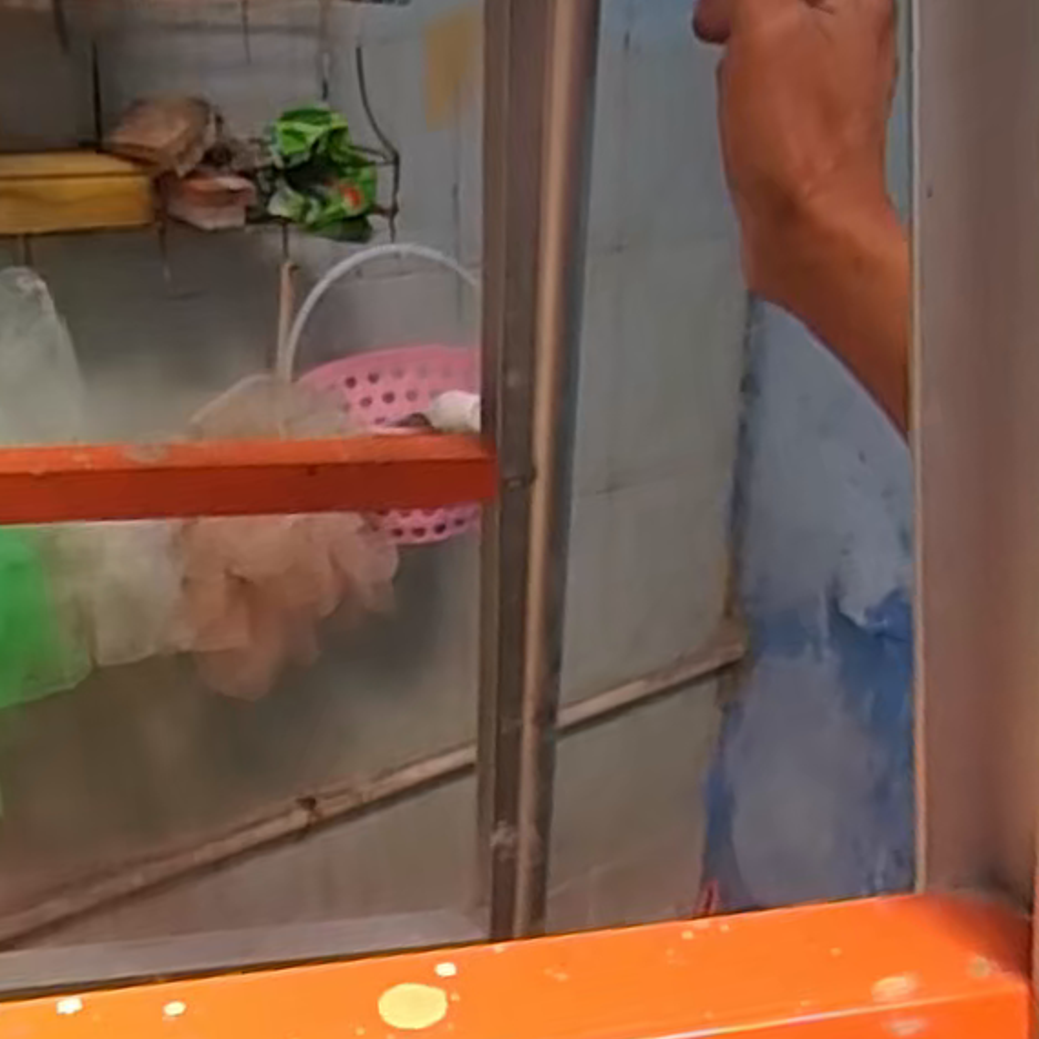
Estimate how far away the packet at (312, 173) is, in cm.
88.0
